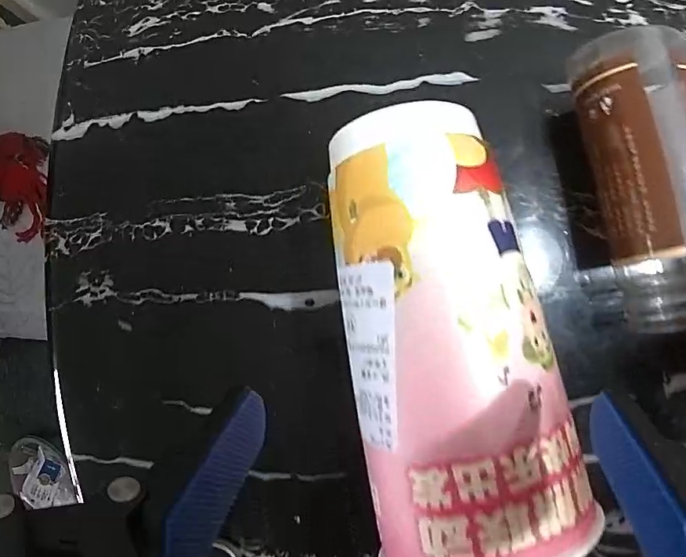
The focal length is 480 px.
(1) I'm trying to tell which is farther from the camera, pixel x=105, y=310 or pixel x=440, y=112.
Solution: pixel x=105, y=310
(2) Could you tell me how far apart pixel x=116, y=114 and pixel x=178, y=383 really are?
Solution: 0.150 metres
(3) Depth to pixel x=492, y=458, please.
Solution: 0.131 metres
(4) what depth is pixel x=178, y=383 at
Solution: 0.233 metres
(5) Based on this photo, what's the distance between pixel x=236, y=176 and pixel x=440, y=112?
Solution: 0.113 metres
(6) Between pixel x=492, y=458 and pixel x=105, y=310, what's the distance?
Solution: 0.208 metres
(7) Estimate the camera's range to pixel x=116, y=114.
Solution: 0.241 metres
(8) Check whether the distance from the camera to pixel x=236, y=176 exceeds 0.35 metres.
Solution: no
